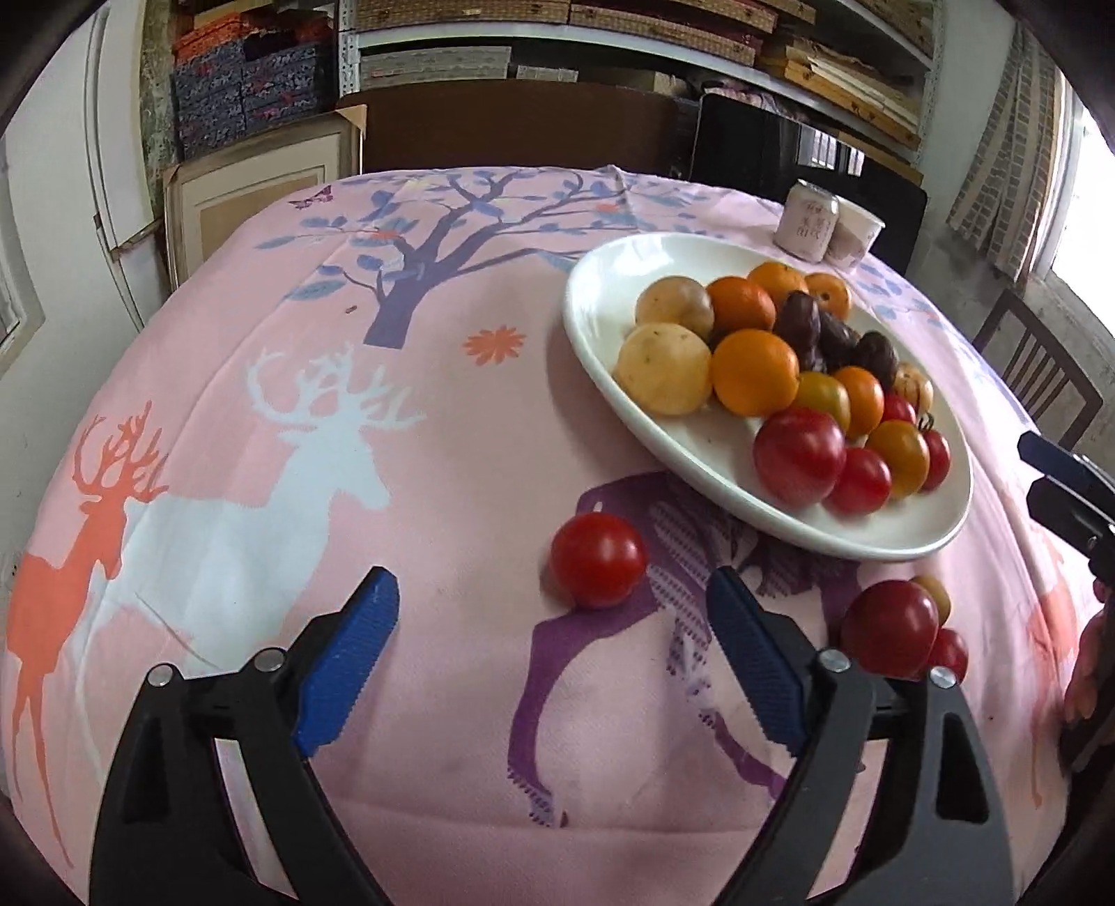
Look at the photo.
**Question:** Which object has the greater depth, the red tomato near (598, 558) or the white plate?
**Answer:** the white plate

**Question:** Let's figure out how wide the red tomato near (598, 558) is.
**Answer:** 2.8 cm

